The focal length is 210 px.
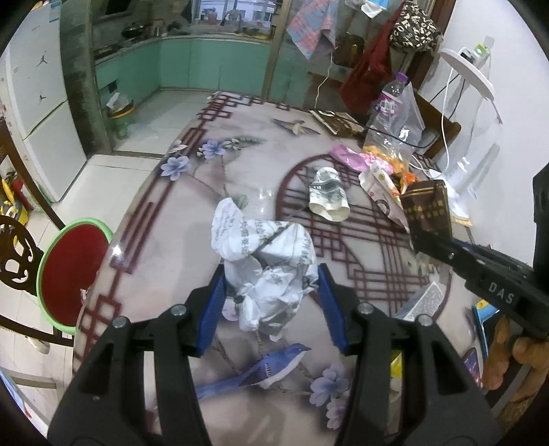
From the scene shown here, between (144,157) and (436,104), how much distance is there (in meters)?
1.89

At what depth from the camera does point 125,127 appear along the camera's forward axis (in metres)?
1.40

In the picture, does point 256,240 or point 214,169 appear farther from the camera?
point 214,169

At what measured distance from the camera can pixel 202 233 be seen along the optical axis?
29.3 cm

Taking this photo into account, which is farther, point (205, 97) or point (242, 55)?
point (205, 97)

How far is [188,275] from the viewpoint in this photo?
0.826ft

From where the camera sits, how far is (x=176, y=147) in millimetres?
393

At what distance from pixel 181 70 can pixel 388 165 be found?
268.4 cm

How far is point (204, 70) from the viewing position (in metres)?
2.02

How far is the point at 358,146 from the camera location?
21.80 inches

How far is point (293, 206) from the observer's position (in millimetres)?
361

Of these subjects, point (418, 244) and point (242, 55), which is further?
point (242, 55)

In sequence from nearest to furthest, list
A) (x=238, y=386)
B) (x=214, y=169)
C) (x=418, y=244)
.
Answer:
(x=418, y=244)
(x=238, y=386)
(x=214, y=169)

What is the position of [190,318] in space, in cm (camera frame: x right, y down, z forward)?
(-3.3, 4.1, 7.2)

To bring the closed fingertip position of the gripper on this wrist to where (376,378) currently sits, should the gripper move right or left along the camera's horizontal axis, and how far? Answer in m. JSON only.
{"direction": "right", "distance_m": 0.030}

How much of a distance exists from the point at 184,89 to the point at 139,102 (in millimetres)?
650

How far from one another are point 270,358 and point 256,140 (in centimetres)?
42.5

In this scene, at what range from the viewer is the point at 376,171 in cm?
38.5

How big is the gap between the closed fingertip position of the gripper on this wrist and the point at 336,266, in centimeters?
20.6

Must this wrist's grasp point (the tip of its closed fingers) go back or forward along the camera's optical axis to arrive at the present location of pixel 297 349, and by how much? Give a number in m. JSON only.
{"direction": "forward", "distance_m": 0.092}

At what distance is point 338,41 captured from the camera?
0.71 meters

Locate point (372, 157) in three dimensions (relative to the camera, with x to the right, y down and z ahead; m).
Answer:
(0.243, -0.140, 0.465)

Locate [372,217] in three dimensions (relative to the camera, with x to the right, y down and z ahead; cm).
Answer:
(19.9, 0.4, 38.9)

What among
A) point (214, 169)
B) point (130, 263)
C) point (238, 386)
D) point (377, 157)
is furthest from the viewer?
point (377, 157)

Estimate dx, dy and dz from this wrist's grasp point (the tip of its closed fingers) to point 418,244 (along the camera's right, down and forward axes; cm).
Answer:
(12.9, -0.8, 2.3)

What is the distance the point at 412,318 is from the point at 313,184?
278 mm

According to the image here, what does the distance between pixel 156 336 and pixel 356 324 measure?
75 mm
